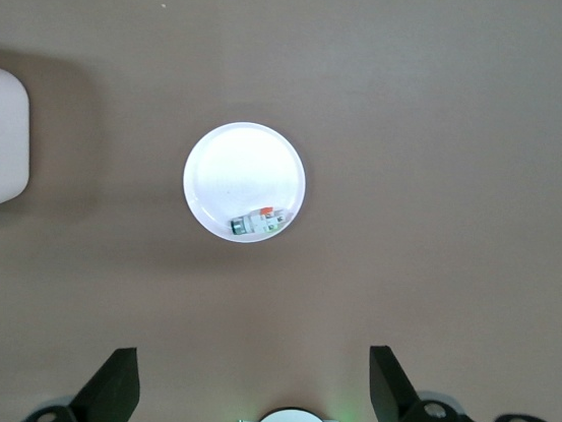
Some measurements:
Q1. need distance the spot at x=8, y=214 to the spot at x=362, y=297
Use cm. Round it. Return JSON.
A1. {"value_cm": 59}

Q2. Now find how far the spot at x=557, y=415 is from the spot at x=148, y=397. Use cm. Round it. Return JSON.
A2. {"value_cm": 74}

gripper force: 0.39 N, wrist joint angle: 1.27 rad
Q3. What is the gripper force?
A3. 0.39 N

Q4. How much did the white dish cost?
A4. Can't tell from the photo.

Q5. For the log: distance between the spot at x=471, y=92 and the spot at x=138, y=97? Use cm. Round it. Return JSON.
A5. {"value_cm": 50}

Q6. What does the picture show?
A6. A robot's gripper above a plain greyish-brown surface with a round white plate holding a small object with a label, and other white items partly visible at the edges.

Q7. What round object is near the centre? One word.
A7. Plate

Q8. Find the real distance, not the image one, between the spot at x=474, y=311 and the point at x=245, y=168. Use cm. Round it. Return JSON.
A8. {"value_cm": 45}

